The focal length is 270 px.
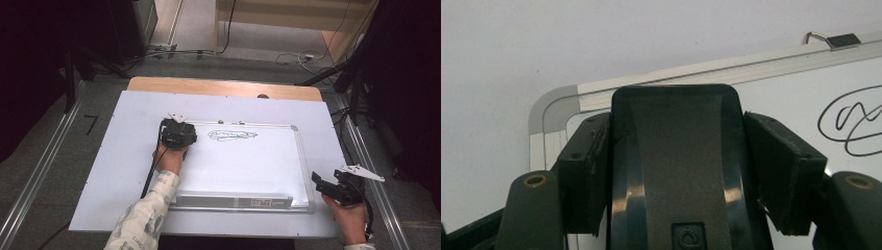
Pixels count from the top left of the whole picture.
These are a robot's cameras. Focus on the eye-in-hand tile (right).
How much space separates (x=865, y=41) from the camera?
160 millimetres

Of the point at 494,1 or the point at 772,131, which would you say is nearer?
the point at 772,131

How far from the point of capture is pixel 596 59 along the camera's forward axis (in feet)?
0.54

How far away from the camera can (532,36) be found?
17.2cm

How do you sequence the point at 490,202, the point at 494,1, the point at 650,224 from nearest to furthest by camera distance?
the point at 650,224 < the point at 490,202 < the point at 494,1

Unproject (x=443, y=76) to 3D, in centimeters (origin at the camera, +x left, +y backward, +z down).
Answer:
(13.0, -15.2, -2.9)

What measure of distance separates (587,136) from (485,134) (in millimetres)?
89

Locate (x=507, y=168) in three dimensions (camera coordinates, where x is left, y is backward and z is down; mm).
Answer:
(75, -126, 21)

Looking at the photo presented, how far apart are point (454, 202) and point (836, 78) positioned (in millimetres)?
203

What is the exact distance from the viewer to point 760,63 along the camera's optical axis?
0.15m

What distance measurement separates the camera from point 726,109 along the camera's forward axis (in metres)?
0.09

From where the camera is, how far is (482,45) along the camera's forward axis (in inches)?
6.54

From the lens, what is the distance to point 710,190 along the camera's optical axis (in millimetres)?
78

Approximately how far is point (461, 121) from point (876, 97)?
0.22 m

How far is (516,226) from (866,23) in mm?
237

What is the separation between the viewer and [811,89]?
0.14 meters

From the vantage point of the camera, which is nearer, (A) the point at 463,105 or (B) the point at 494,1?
(A) the point at 463,105
